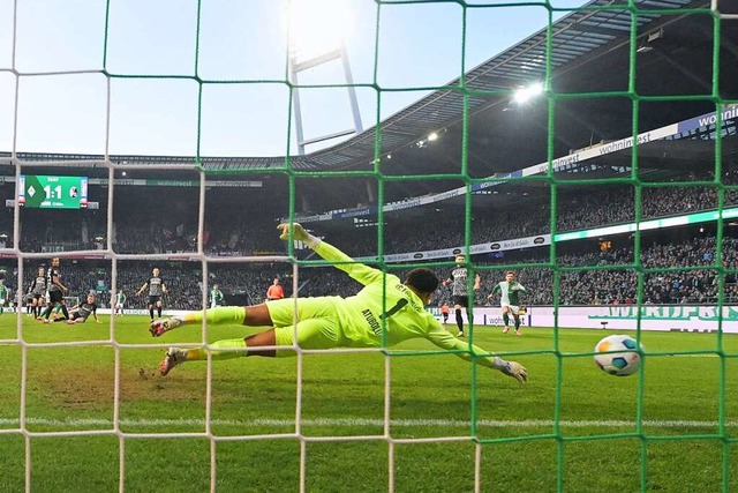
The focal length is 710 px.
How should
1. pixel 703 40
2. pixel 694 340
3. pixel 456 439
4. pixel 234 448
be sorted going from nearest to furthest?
pixel 456 439
pixel 234 448
pixel 694 340
pixel 703 40

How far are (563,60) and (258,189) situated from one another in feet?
60.4

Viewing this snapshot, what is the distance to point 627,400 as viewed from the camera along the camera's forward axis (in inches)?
235

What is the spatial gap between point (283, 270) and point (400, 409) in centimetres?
2853

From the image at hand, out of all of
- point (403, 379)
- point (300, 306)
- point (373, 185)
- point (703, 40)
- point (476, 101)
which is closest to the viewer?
point (300, 306)

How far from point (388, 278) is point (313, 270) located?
20807 millimetres

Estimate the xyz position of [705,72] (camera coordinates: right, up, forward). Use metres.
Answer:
(9.73, 5.04, 20.55)

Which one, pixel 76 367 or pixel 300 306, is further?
pixel 76 367

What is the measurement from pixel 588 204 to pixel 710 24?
10859 mm

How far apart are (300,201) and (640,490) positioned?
109 ft

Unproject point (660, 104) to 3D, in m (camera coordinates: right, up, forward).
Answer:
(9.83, 4.79, 23.97)

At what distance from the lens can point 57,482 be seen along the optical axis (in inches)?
132

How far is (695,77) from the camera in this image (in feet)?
65.3

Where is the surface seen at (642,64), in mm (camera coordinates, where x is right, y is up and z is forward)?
(8079, 5375, 20938)

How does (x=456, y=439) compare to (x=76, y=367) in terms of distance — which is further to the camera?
(x=76, y=367)

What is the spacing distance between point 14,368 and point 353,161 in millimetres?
24242

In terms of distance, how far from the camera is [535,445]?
4262mm

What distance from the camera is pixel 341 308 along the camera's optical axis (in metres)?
5.42

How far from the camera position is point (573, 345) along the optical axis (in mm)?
12484

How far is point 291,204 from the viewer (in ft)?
12.0

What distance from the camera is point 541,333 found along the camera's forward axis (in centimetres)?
1688

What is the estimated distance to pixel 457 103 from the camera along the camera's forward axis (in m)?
22.7
